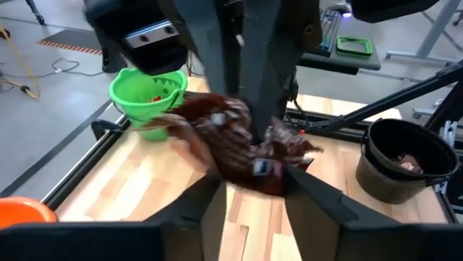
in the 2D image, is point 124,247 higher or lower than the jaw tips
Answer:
Lower
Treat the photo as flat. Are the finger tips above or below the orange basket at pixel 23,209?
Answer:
Above
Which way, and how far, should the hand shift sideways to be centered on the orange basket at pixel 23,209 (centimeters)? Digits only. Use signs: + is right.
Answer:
-28.8
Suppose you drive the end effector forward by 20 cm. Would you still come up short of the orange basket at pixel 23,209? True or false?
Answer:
False
